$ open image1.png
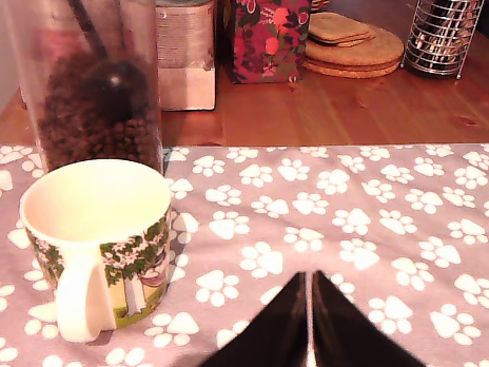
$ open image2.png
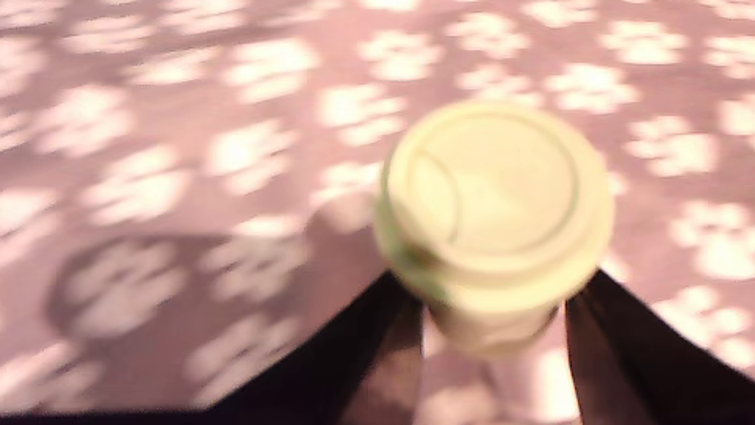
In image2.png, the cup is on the right.
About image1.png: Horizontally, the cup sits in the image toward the left.
